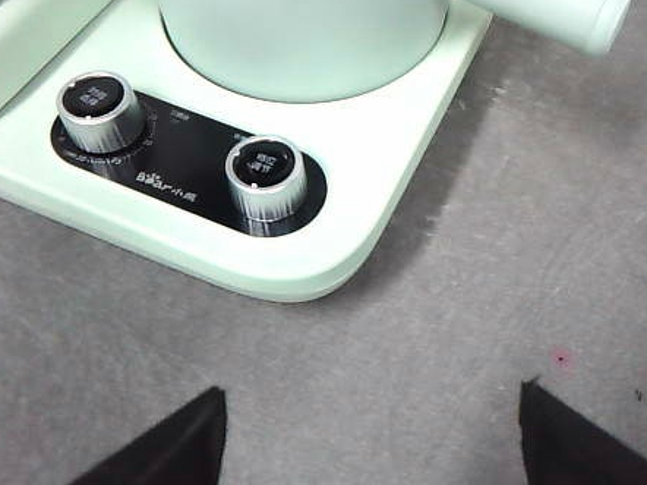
Looking through the camera, the point at column 316, row 330 is about 32.0 cm away.
The point at column 12, row 412 has a depth from the camera of 30.5 cm.
From the look of it, the point at column 331, row 484 is 28.1 cm from the camera.
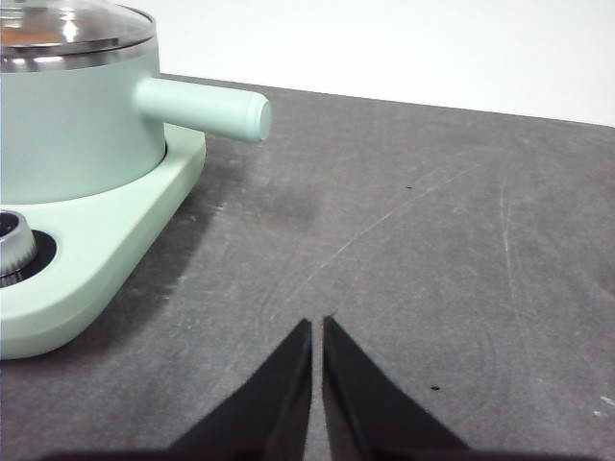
Looking through the camera, the point at column 37, row 78 is about 23.1 cm away.
The steamer near column 66, row 125 has a depth from the camera of 25.0 cm.
From the look of it, the point at column 87, row 403 is 22.1 cm from the camera.
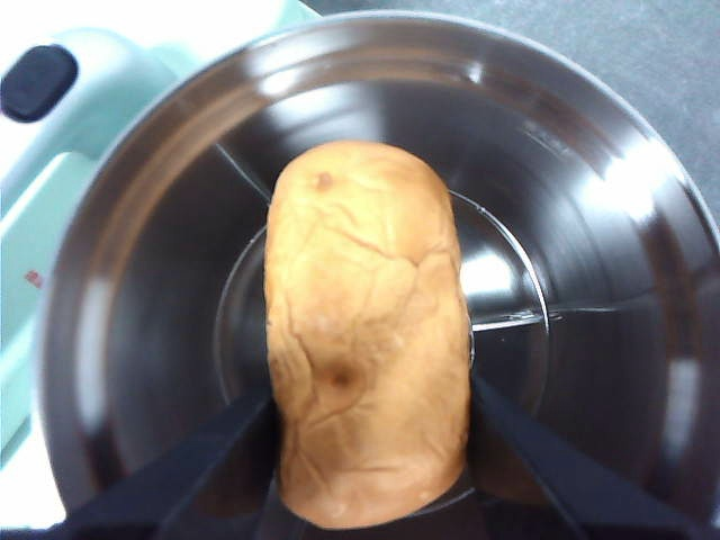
Looking through the camera, the point at column 154, row 333 is about 13.9 cm away.
The small mint-green steamer pot near column 609, row 282 has a depth from the camera of 13.7 cm.
From the look of it, the point at column 299, row 240 is 11.2 cm from the camera.
